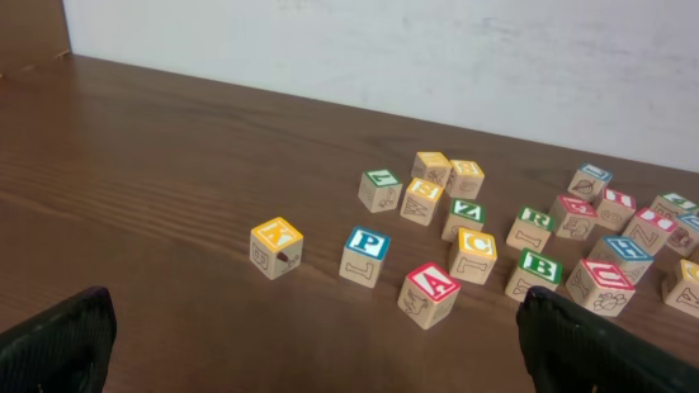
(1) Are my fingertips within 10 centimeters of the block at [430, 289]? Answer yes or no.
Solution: No
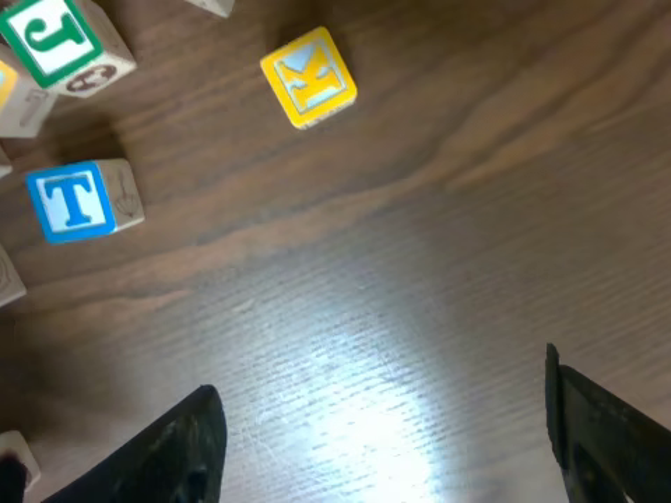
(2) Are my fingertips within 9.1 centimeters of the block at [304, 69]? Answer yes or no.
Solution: No
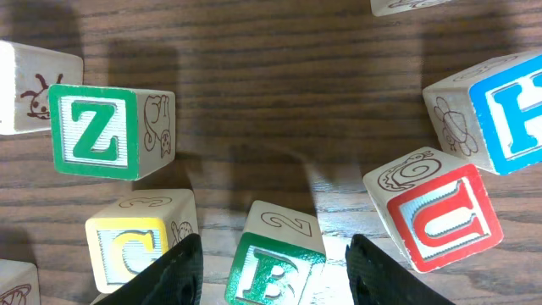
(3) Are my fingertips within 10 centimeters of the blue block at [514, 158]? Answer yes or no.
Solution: Yes
